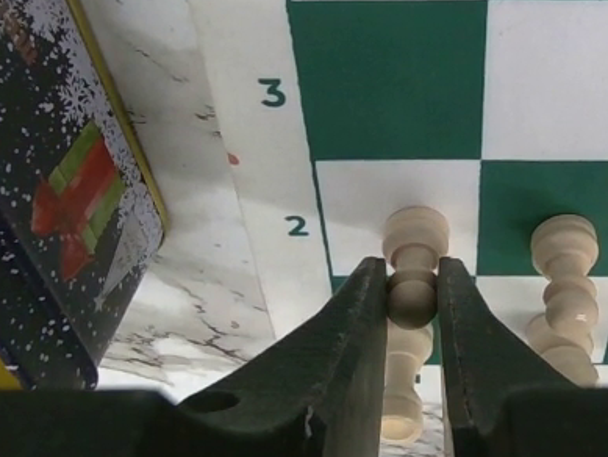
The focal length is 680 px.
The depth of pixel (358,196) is 15.5 cm.
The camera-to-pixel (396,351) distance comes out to 17.5 cm.
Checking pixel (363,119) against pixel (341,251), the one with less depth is pixel (363,119).
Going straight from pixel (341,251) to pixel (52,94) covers 7.2 cm.
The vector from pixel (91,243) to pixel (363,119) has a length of 5.7 cm.
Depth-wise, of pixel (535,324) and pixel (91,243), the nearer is pixel (91,243).
